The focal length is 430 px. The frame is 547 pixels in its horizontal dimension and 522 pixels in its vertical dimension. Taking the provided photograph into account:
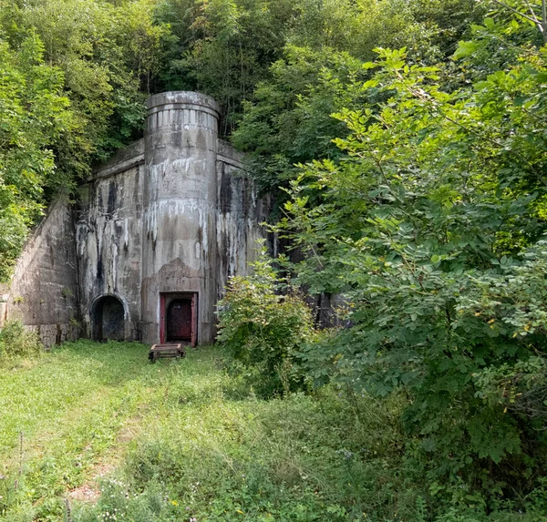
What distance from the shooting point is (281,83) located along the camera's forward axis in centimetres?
1483

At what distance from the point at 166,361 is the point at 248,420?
21.0 feet

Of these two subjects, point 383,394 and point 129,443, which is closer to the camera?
point 383,394

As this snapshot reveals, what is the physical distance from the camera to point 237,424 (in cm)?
565

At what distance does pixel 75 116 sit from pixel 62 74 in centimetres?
186

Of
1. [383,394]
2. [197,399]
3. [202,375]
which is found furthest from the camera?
[202,375]

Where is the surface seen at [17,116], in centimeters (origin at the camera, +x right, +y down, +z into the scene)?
(-589, -334, 1000)

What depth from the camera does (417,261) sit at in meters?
3.26

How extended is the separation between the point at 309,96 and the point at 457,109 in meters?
11.1

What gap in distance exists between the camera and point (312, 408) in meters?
6.02

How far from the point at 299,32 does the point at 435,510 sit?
15.8m

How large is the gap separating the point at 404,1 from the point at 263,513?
1465 centimetres

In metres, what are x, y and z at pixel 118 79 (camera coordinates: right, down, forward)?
(-5.74, -6.70, 16.03)

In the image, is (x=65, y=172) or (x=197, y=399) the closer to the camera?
(x=197, y=399)

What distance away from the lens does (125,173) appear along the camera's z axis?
15906mm

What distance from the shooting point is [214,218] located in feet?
50.7

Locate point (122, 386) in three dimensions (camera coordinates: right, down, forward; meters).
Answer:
(-2.96, 2.47, 8.52)

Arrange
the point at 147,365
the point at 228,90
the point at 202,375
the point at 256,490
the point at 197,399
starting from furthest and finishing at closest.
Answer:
1. the point at 228,90
2. the point at 147,365
3. the point at 202,375
4. the point at 197,399
5. the point at 256,490

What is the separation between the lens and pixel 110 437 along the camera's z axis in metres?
5.60

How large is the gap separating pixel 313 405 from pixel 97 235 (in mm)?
12286

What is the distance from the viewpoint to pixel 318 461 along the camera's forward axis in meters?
4.57

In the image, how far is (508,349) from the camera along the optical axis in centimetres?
301

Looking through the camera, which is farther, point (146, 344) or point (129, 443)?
point (146, 344)
